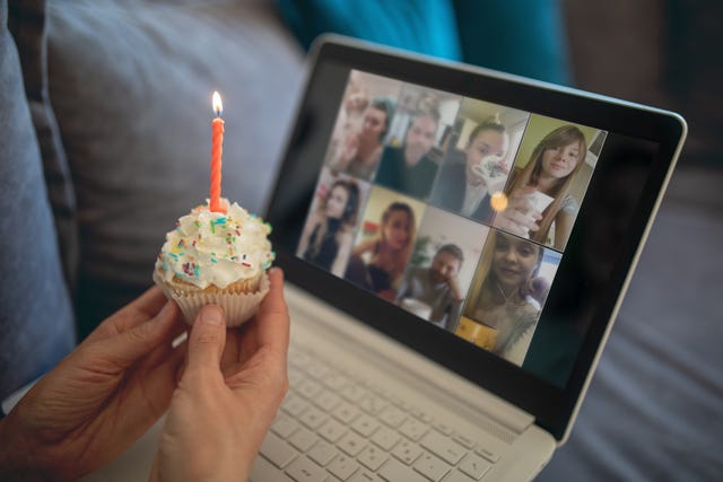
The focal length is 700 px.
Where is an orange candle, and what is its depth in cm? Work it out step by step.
Pixel: (217, 156)
Endpoints: (216, 211), (217, 93)
Size in the image = sqrt((217 - 216)^2 + (211 - 93)^2) = 118 px
Physical size: about 6.7 cm
Depth = focal length * physical size / size in the image = 700 * 6.7 / 118 = 39.7 cm
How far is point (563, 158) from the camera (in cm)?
41.2
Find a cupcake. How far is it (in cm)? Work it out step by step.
Pixel: (216, 262)
Endpoints: (163, 290), (270, 231)
Size in the image = sqrt((270 - 163)^2 + (290 - 231)^2) = 122 px
Physical size: about 7.1 cm
Depth = focal length * physical size / size in the image = 700 * 7.1 / 122 = 40.7 cm
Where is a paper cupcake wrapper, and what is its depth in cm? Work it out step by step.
Pixel: (223, 299)
Endpoints: (166, 297), (259, 304)
Size in the image = sqrt((259 - 166)^2 + (304 - 297)^2) = 93 px
Physical size: about 5.6 cm
Depth = focal length * physical size / size in the image = 700 * 5.6 / 93 = 42.2 cm
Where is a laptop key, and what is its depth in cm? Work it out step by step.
Pixel: (443, 447)
Endpoints: (424, 437), (462, 456)
Size in the image = sqrt((462 - 424)^2 + (456 - 437)^2) = 42 px
Physical size: about 2.6 cm
Depth = focal length * physical size / size in the image = 700 * 2.6 / 42 = 43.3 cm
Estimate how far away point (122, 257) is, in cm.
56.0
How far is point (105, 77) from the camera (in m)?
0.523
